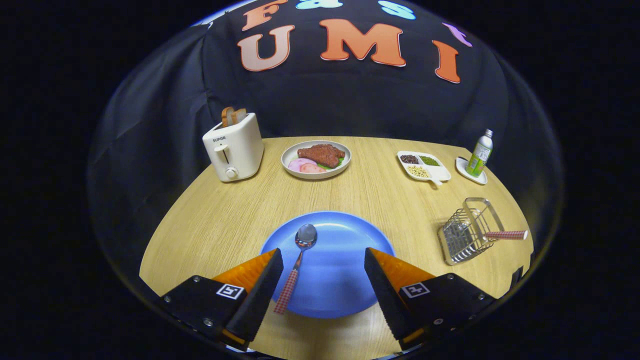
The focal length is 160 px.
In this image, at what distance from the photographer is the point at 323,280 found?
0.20 meters

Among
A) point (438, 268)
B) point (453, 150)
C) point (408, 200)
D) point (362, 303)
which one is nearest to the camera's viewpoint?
point (362, 303)

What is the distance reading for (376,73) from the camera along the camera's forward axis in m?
0.49

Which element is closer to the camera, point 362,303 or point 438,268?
point 362,303

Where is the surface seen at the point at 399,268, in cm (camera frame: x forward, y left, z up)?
(9.7, -5.5, -6.9)

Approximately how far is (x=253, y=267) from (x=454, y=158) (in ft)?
2.37

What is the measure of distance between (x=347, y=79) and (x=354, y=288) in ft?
2.50

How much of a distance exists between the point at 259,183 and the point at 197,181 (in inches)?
10.14

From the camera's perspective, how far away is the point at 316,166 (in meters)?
0.44

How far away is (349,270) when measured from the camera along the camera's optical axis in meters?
0.21

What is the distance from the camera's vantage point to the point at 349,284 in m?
0.19

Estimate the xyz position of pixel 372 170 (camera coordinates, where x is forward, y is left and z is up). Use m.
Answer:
(0.444, -0.135, 0.053)

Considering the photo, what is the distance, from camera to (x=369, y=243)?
25.0 centimetres

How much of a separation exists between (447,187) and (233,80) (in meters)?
1.03

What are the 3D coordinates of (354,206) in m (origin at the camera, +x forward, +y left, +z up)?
(0.336, -0.062, -0.047)

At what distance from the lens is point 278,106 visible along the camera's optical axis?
666mm

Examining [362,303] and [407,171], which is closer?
[362,303]

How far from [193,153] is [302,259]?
933 millimetres

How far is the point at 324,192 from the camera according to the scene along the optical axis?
0.38 metres

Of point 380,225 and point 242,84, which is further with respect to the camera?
point 242,84

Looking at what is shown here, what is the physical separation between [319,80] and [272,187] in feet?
1.80

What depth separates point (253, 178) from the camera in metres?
0.43

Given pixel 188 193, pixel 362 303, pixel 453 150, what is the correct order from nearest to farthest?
pixel 362 303
pixel 188 193
pixel 453 150
